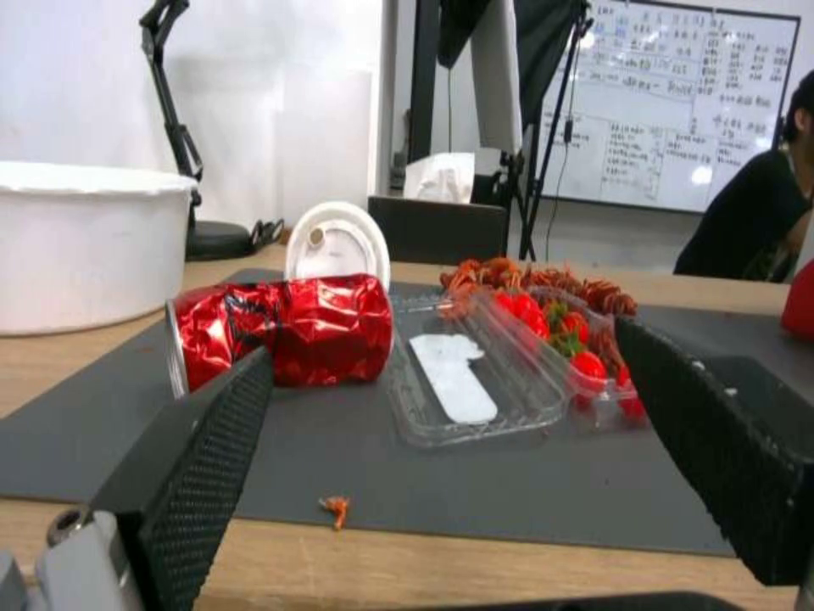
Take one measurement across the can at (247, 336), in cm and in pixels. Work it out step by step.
Actual size ≈ 12.8 cm
Edges: (168, 343), (392, 324)
Apparent size = √((392 - 168)² + (343 - 324)²) = 225 px
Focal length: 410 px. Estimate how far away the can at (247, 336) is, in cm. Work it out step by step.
Depth = focal length × actual size / apparent size = 410 × 12.8 / 225 = 23.3 cm
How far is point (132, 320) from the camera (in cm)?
36.4
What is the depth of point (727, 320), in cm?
50.9
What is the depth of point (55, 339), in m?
0.32
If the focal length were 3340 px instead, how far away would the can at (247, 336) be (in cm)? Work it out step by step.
Depth = focal length × actual size / apparent size = 3340 × 12.8 / 225 = 190.0 cm
